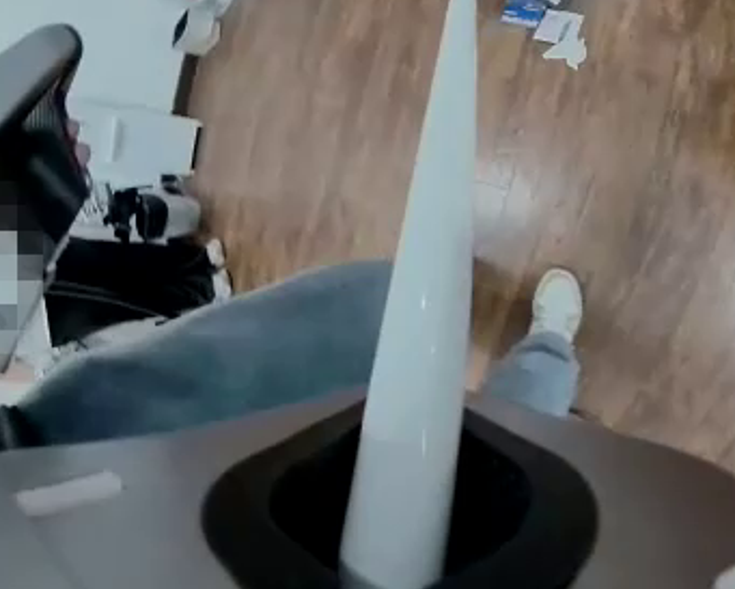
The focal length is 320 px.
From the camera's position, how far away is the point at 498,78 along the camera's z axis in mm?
593

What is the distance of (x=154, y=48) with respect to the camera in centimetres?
131.7

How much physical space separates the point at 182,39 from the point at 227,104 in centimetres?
49.8

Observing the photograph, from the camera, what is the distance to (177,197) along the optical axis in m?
1.604

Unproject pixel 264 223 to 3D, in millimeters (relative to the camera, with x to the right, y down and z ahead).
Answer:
(-420, -274, 1272)

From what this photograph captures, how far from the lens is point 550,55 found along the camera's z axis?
505 mm

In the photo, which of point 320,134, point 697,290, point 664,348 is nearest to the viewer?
point 697,290

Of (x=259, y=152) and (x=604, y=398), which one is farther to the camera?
(x=259, y=152)

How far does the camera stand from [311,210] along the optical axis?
1.076 m

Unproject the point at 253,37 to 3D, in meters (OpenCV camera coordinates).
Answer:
(-0.561, -1.117, 1.158)

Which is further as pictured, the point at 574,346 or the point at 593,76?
the point at 574,346

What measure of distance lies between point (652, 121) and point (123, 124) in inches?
78.68

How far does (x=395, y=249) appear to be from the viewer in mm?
886

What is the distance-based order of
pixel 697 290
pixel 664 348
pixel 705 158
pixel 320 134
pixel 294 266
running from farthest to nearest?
1. pixel 294 266
2. pixel 320 134
3. pixel 664 348
4. pixel 697 290
5. pixel 705 158

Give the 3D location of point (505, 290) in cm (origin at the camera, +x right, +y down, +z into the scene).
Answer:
(31.7, -0.2, 71.3)

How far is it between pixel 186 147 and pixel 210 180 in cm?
26.8

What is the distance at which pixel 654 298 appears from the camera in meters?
0.509

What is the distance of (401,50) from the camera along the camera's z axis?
2.396 ft

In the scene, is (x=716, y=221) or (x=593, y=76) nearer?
(x=716, y=221)

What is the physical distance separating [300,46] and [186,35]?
2.799ft

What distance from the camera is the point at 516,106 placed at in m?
0.589

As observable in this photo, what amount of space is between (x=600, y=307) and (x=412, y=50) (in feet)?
2.631

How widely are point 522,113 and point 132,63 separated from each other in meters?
1.953
